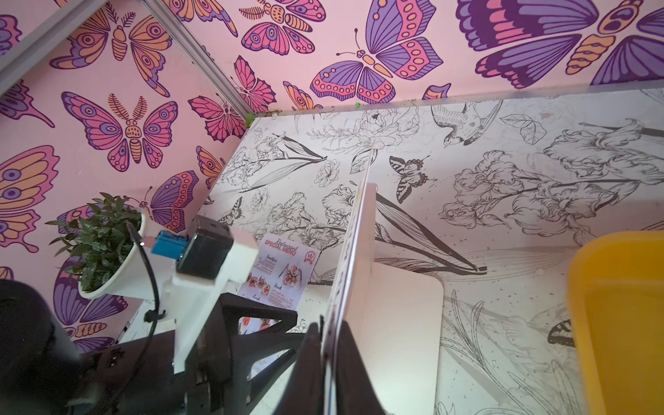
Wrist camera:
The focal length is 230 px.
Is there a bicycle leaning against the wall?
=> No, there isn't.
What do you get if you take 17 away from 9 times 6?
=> 37
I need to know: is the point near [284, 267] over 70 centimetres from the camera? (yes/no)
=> no
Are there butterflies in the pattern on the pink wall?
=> Yes, there are.
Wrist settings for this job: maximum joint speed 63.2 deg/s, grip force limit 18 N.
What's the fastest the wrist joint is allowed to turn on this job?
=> The wrist joint may turn at up to 63.2 deg/s.
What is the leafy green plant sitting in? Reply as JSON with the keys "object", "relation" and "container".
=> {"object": "leafy green plant", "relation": "in", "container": "white pot"}
